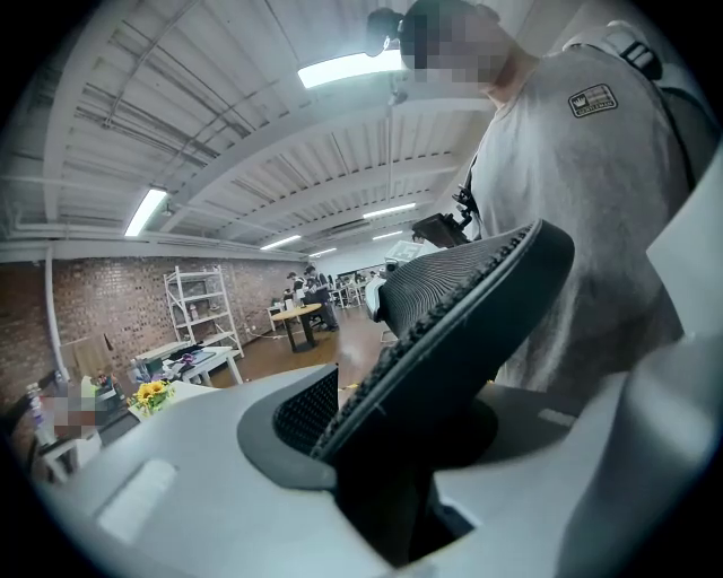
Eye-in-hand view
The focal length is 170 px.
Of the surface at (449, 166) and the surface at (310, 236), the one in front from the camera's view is the surface at (449, 166).
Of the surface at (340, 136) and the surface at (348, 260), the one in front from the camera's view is the surface at (340, 136).
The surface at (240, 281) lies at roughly 4.20 meters from the camera.
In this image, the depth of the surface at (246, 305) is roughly 4.27 meters.
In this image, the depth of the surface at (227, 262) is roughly 3.86 meters.
